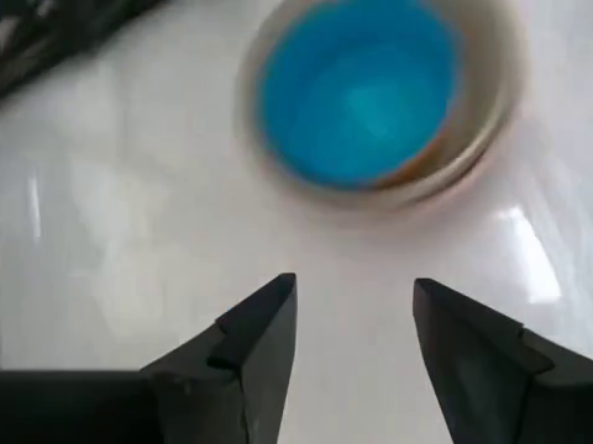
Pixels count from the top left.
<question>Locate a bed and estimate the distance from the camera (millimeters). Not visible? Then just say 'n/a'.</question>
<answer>n/a</answer>
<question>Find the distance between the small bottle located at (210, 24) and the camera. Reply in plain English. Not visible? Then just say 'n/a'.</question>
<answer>n/a</answer>
